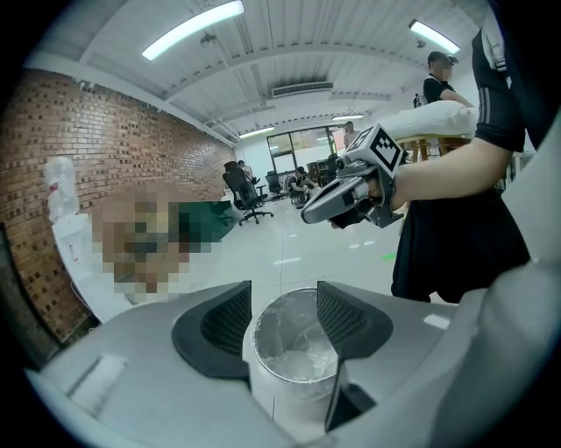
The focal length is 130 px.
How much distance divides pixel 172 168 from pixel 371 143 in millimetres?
2719

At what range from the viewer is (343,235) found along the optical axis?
1259 mm

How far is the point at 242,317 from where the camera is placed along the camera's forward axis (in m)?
0.077

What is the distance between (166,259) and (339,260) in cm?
167.6

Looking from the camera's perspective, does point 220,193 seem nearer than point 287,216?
No

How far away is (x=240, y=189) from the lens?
2230mm

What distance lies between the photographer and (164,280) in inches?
39.67

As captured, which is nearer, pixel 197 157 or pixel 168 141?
pixel 168 141

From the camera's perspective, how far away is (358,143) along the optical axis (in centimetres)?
18.2

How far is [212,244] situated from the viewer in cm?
180.7

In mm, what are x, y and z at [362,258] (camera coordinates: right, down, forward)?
(578, 280, 858)

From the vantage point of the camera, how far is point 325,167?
4.240 m

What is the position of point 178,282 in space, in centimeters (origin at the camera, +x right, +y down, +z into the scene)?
(-98.4, 58.8, 99.1)

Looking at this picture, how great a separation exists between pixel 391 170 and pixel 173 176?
270.1 cm

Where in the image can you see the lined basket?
(284,394)

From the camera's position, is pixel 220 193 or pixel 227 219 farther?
pixel 220 193

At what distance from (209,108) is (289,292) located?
4031 millimetres

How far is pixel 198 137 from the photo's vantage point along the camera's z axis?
261.1cm
